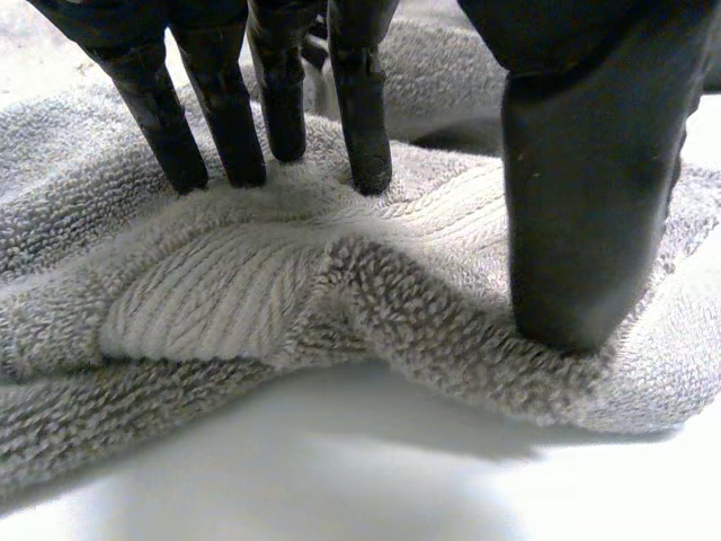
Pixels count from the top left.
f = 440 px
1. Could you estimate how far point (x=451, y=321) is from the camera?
From where the picture was taken, point (x=451, y=321) is about 11.3cm away.
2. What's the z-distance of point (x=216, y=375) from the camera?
The z-distance from the camera to point (x=216, y=375) is 12.1cm.
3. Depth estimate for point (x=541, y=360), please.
In camera coordinates, point (x=541, y=360) has a depth of 11.0cm.
